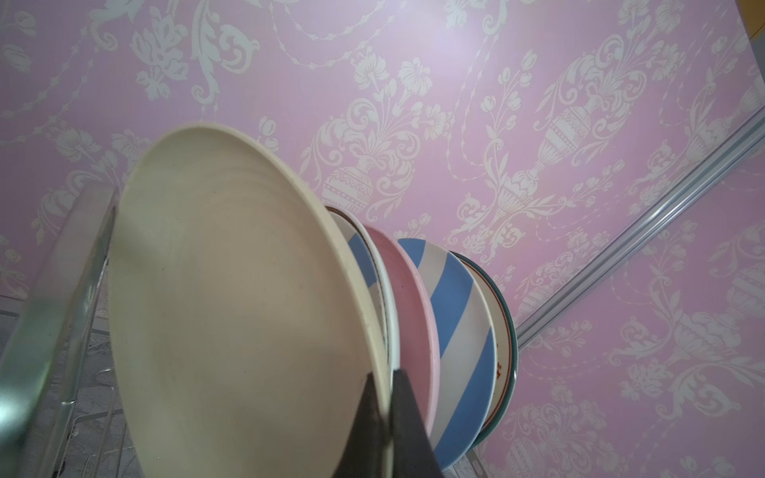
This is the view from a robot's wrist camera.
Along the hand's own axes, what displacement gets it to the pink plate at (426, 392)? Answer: 25 millimetres right, 63 millimetres down, 42 millimetres forward
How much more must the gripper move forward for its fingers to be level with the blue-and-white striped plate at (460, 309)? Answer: 123 millimetres
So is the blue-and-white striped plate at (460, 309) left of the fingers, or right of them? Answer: right
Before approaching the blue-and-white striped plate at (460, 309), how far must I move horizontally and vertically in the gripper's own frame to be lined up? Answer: 68 millimetres right, 74 millimetres down
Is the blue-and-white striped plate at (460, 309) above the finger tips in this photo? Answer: yes
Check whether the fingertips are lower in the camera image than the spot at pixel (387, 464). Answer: no
